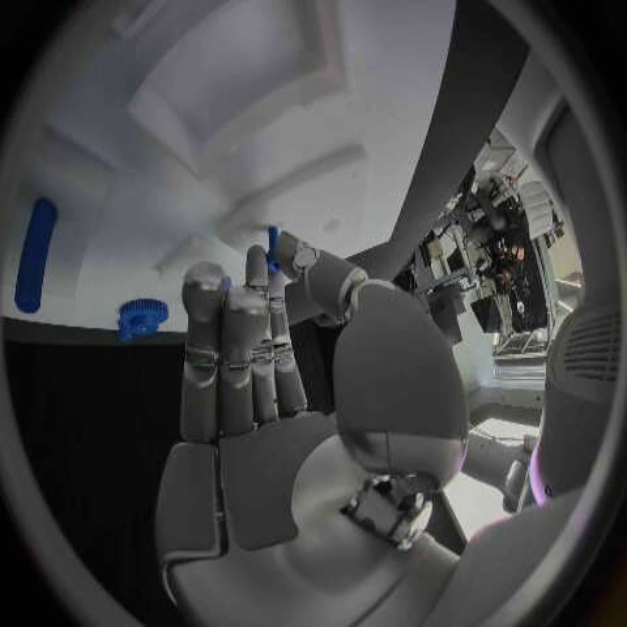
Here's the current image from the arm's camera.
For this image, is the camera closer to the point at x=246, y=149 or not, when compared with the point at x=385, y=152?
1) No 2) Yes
2) Yes
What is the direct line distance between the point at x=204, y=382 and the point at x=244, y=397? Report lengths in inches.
0.8 inches
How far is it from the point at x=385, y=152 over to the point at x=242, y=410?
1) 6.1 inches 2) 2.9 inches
1) 6.1 inches
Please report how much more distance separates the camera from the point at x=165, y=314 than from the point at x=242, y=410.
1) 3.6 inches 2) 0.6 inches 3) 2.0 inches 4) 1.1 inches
1) 3.6 inches
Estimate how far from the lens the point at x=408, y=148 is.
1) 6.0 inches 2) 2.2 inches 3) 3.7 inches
3) 3.7 inches
